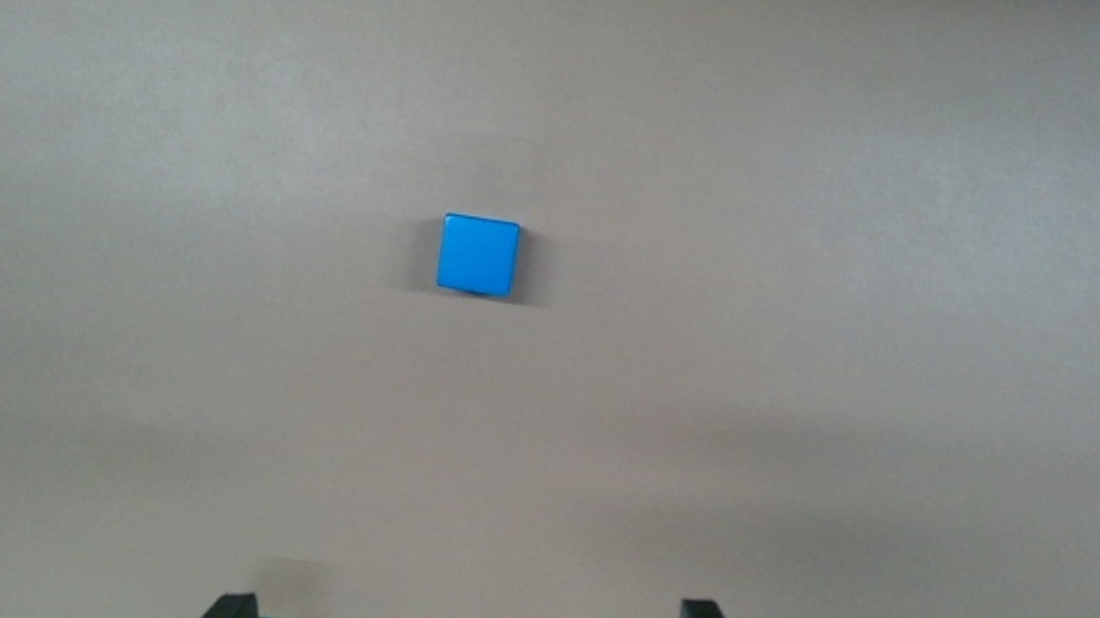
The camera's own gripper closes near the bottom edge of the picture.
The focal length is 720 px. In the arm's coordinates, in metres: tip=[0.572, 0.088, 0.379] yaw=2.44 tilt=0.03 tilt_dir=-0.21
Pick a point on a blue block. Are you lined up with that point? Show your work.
Blue block: at (479, 247)
Going straight down, the gripper lands at: (516, 370)
Gap right in the image ≈ -0.021 m
Gap up in the image ≈ 0.092 m
Image right, in the arm's axes = (cos(yaw), sin(yaw)) = (cos(2.44), sin(2.44)) = (-0.764, 0.645)
Image up, in the arm's axes = (-sin(yaw), cos(yaw)) = (-0.645, -0.764)
Move = gap right * image right + gap up * image up = -0.021 * (-0.764, 0.645) + 0.092 * (-0.645, -0.764) = (-0.043, -0.084) m
New position = tip + move = (0.572, 0.088) + (-0.043, -0.084) = (0.529, 0.004) m
Distance to move = sqrt((-0.043)^2 + (-0.084)^2) = 0.094 m
Lined up (within 0.02 m)? 0.094 >= 0.02, so no
